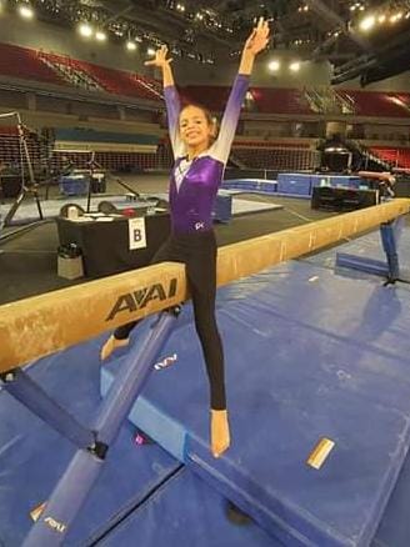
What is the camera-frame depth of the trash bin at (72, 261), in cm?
444.9
